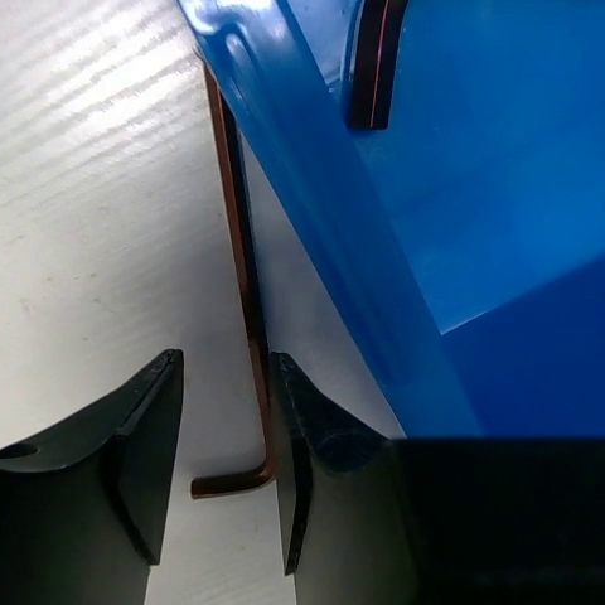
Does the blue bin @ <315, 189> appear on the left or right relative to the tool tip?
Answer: right
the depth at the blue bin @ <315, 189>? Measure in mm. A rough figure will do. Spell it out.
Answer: eighty-nine millimetres
